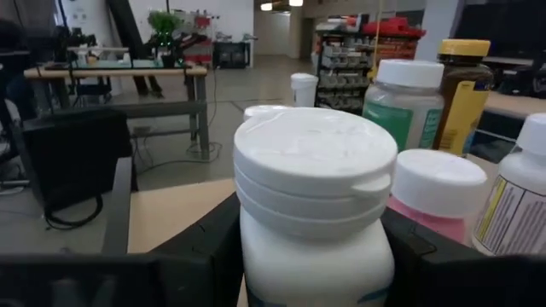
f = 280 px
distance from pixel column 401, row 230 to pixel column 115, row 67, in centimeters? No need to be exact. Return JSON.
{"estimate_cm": 250}
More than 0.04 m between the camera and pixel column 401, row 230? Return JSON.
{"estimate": true}
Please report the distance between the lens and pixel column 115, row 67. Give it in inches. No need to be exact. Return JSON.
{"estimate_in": 83}
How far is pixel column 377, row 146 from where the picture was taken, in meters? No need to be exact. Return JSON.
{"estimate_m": 0.07}
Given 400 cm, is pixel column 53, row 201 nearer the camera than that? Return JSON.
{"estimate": true}
